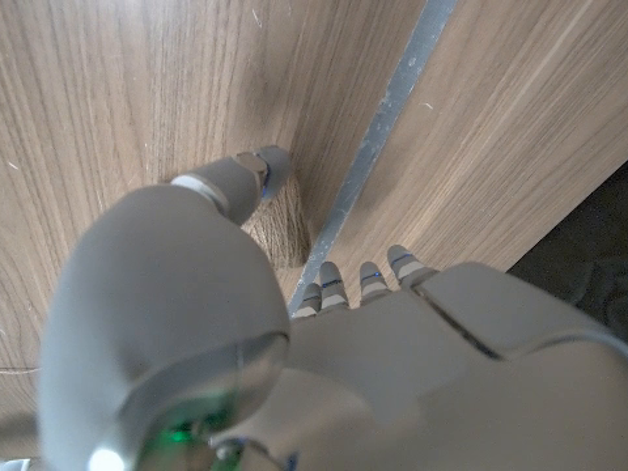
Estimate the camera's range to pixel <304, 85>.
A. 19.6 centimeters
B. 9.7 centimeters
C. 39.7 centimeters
A
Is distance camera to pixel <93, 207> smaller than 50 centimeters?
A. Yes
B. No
A
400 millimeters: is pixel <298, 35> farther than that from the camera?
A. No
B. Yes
A
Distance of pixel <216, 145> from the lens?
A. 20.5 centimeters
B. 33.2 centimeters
A
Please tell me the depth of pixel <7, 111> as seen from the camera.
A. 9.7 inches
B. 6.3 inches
B
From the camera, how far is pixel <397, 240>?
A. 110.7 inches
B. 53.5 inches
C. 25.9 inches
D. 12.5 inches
D
